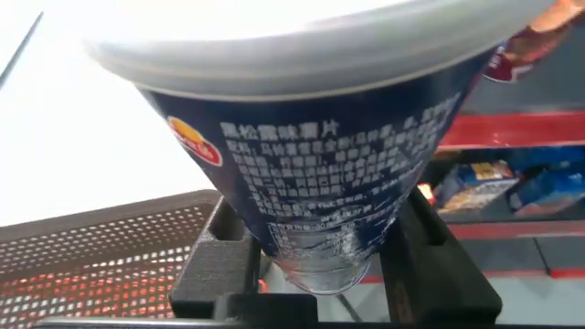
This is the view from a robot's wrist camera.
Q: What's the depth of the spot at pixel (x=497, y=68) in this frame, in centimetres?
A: Around 34 cm
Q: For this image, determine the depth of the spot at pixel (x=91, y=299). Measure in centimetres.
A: Around 36 cm
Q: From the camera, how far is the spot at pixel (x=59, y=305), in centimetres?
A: Around 35 cm
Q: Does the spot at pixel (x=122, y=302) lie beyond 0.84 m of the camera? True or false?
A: False
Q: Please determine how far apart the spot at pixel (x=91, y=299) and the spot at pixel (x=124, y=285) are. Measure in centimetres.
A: Around 4 cm
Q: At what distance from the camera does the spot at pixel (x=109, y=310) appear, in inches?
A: Around 14 in
